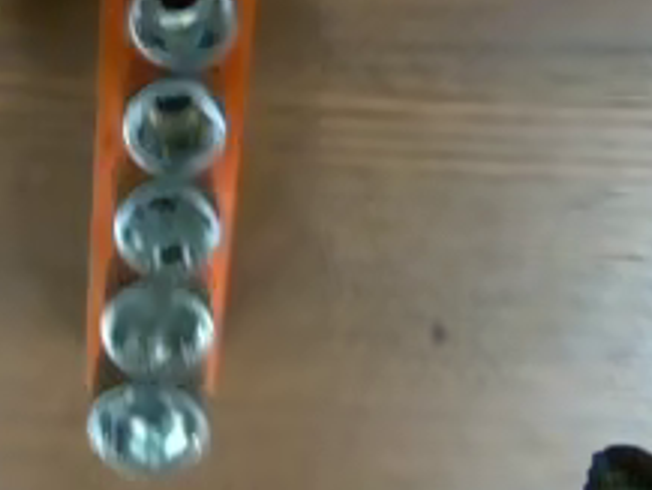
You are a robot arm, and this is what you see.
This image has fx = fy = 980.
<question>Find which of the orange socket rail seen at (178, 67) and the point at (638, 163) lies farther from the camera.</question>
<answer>the point at (638, 163)</answer>
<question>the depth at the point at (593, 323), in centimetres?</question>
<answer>15.4 centimetres</answer>
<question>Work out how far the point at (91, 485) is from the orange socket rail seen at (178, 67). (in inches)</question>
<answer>3.4 inches</answer>
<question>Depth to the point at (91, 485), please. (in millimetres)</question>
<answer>160 millimetres</answer>
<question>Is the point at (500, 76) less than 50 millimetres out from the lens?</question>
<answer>nope</answer>
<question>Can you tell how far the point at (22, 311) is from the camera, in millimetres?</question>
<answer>139 millimetres</answer>
